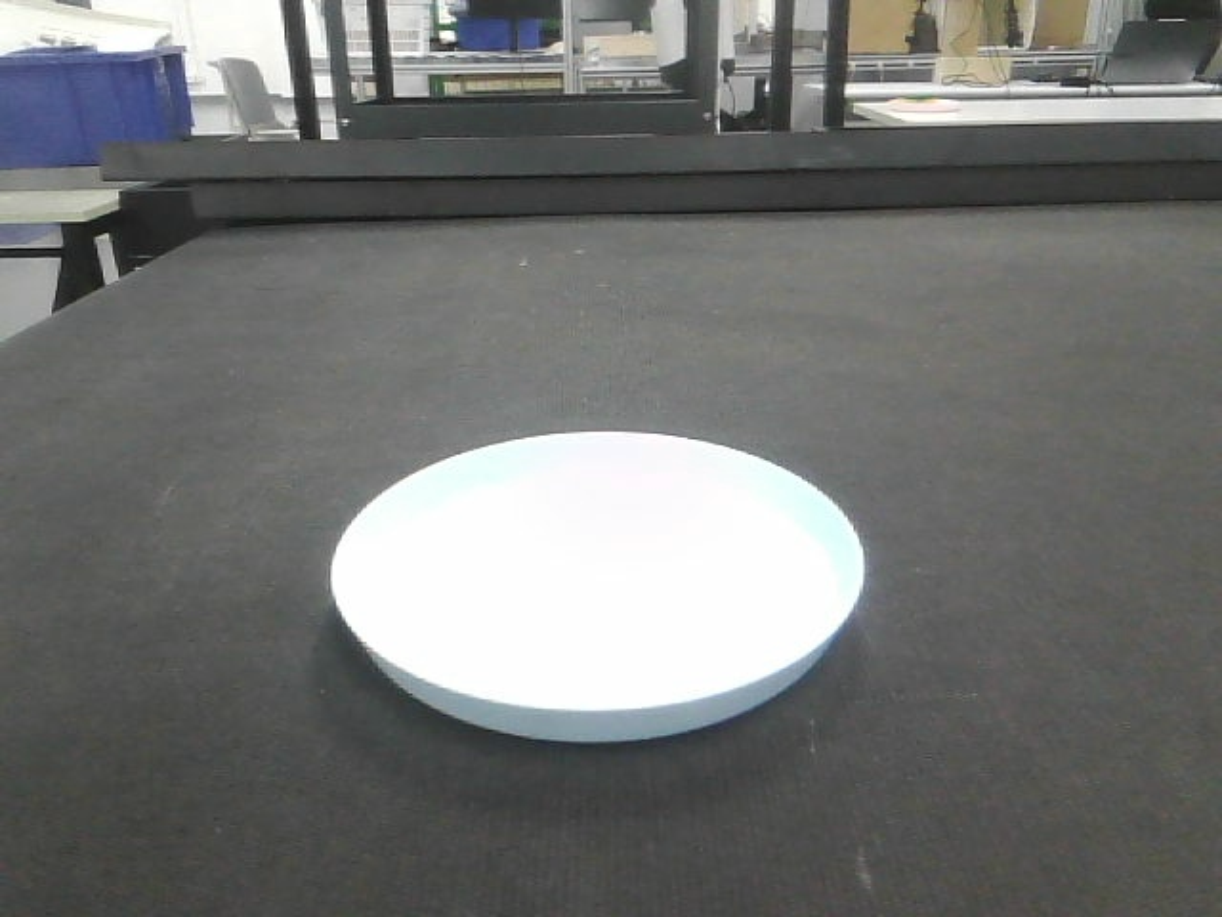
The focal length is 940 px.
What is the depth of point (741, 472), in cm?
39.4
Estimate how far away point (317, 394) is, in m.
0.536
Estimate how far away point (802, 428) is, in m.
0.477
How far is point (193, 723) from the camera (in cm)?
28.0
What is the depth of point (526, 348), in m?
0.606
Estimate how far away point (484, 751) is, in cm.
26.7
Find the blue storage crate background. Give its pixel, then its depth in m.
(60, 106), 1.526 m
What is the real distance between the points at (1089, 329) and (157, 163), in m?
0.916
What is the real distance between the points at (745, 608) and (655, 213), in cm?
74.4
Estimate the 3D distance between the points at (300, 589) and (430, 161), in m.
0.736
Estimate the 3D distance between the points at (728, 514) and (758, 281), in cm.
39.4
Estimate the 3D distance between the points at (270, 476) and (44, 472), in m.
0.114
